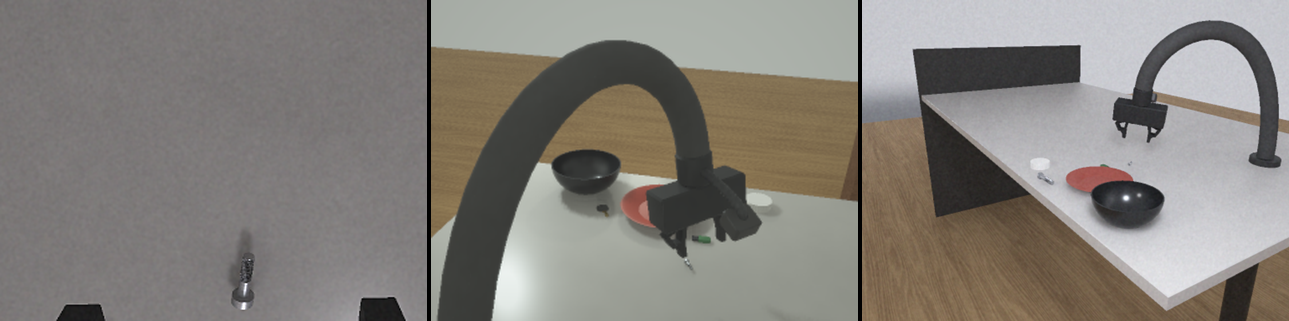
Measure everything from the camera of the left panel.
Out of the surface at <278, 75> and the bolt at <244, 290>, which is closer in?
(1) the surface at <278, 75>
(2) the bolt at <244, 290>
1
From the camera, how far is the surface at <402, 268>?
(1) 337 millimetres
(2) 195 millimetres
2
For the log: distance between the surface at <169, 237> and the bolt at <244, 290>?
(1) 38 millimetres
(2) 70 millimetres
(3) 236 millimetres
(4) 129 millimetres
1
